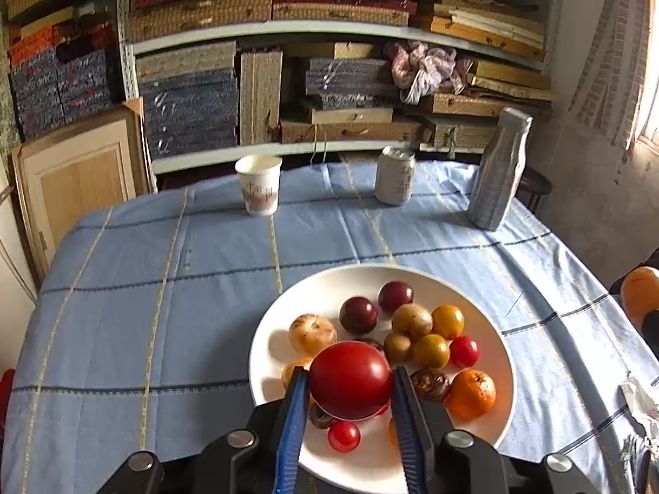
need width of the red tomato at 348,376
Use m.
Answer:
around 0.029 metres
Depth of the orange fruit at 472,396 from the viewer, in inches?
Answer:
around 10.6 inches
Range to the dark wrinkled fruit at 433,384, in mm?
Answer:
around 282 millimetres
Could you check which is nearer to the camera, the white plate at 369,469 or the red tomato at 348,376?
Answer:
the red tomato
